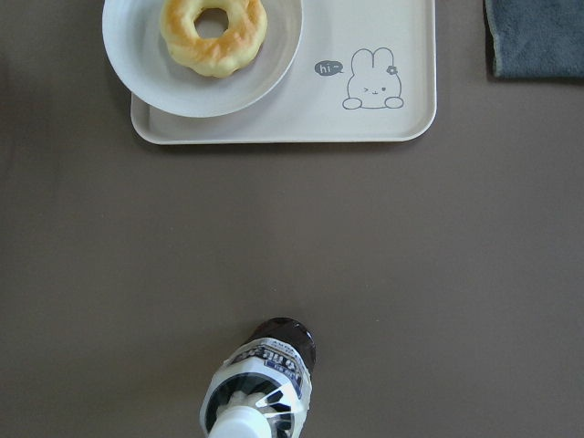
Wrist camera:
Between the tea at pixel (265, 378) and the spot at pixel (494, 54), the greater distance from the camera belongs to the spot at pixel (494, 54).
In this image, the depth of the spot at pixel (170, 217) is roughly 434 millimeters.
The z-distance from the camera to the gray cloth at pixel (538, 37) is 404 millimeters.
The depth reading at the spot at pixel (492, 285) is 398 millimeters.
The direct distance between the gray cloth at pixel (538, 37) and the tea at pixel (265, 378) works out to 400 millimeters.
